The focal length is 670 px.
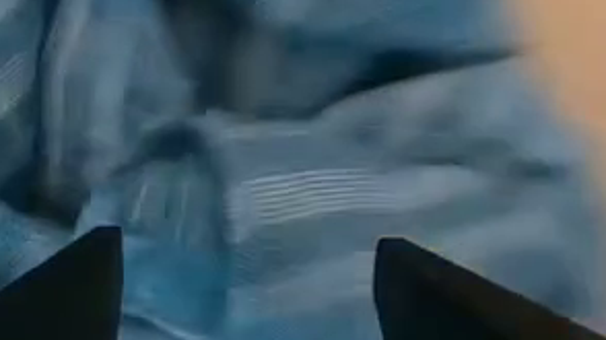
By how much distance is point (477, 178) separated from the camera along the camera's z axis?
0.188 m

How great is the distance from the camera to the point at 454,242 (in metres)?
0.185

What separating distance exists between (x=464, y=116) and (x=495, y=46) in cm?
2.2

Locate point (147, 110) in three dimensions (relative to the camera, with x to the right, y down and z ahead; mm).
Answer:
(-39, -15, 162)

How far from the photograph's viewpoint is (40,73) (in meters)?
0.154

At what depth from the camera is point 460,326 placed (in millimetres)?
84

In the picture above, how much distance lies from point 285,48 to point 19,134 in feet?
0.235

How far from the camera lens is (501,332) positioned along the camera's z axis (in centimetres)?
7.6

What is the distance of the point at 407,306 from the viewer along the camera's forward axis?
0.319 ft

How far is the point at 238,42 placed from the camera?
17.4 centimetres

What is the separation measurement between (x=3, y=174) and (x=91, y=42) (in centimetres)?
3.9

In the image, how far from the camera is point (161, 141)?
0.164 meters

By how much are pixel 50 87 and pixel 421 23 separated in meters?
0.097

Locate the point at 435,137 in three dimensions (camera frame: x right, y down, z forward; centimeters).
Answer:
(3.4, -0.9, 18.3)

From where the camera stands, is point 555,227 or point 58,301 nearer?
point 58,301

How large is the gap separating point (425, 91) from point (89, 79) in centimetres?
8.7

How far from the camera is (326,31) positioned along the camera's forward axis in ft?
0.579

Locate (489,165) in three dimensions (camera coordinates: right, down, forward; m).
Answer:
(0.049, -0.001, 0.189)

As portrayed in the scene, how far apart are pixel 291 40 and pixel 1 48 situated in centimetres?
7.3
